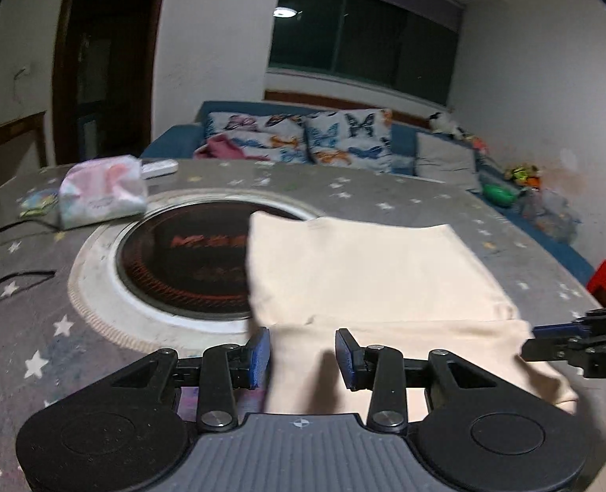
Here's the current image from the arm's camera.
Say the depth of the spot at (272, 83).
212.4 cm
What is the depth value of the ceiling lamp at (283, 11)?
203.3 cm
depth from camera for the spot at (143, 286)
23.2 cm
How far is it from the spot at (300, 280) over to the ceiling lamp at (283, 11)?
281.1 cm
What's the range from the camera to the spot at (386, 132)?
190.2 cm
